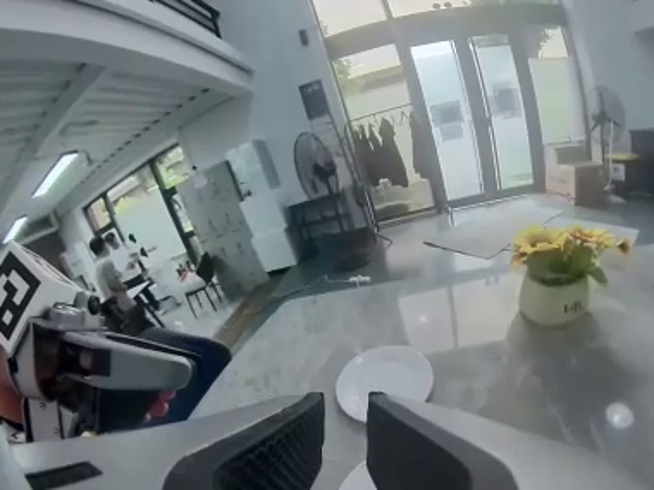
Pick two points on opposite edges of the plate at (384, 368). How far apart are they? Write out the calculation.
Physical size ≈ 15.9 cm
Edge pixels: (336, 396), (429, 364)
Size in pixels = √((429 − 336)² + (396 − 364)²) = 98 px
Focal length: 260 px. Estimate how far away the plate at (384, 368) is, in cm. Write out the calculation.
Distance from the camera = focal length × physical size / size in pixels = 260 × 15.9 / 98 = 42.2 cm
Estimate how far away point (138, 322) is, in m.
1.280
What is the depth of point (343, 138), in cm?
296.8
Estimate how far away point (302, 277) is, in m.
2.916
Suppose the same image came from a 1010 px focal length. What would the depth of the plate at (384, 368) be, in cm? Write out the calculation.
Distance from the camera = focal length × physical size / size in pixels = 1010 × 15.9 / 98 = 163.9 cm
